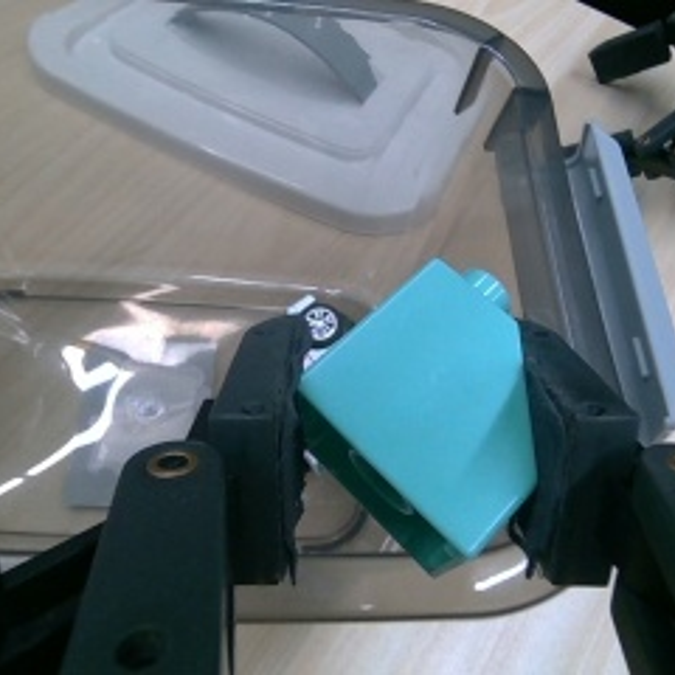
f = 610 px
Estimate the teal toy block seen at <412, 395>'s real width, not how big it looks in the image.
About 3.5cm.
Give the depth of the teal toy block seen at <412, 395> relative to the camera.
About 9.0cm.
